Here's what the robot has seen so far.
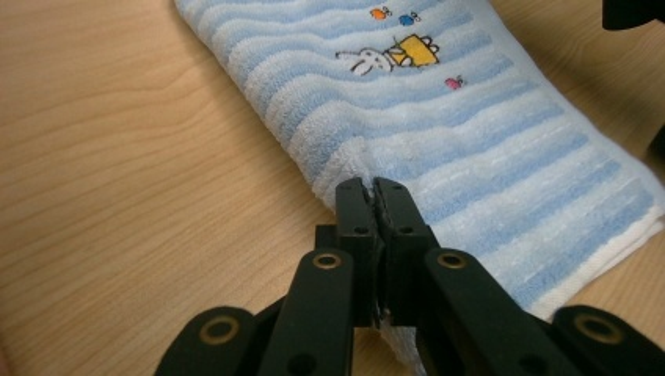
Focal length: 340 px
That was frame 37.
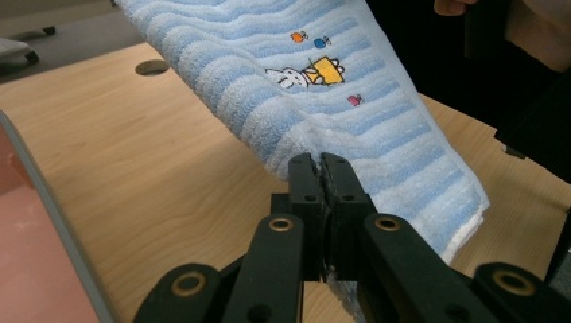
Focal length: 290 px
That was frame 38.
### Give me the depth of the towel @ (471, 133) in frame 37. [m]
Roughly 0.168 meters

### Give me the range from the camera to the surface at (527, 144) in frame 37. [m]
Roughly 0.168 meters

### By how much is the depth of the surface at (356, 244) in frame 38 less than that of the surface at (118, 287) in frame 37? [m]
0.032 meters

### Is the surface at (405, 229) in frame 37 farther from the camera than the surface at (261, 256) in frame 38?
Yes

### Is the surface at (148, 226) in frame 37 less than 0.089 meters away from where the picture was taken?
No

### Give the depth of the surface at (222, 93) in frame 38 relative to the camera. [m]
Roughly 0.140 meters

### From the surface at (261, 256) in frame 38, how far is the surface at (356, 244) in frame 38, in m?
Roughly 0.031 meters

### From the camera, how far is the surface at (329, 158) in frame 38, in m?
Roughly 0.110 meters

